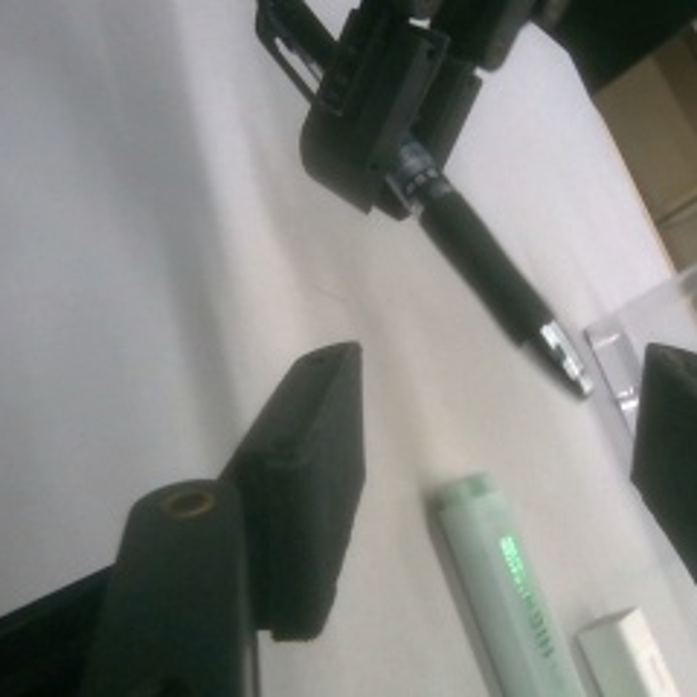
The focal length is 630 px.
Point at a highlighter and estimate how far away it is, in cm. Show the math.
Position in the image: (503, 579)
Endpoints: (467, 608), (535, 581)
Span in the image = √((535 - 467)² + (608 - 581)²) = 73 px
Actual span ≈ 2.3 cm
Distance from the camera = focal length · actual span / span in the image = 630 · 2.3 / 73 = 19.8 cm
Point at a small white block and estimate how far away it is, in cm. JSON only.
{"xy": [628, 654], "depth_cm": 21.1}
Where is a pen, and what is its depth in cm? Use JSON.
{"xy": [489, 274], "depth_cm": 14.5}
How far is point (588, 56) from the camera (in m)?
1.488
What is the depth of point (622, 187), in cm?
53.5
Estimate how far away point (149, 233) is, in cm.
17.2
